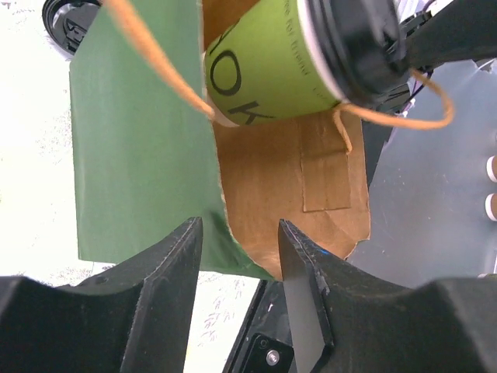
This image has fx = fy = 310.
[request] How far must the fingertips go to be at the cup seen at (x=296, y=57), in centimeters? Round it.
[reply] 9 cm
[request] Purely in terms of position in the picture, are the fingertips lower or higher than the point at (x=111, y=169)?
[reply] lower
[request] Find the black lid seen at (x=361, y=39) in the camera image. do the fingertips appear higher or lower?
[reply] lower
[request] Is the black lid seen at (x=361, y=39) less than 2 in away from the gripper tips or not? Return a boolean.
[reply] false
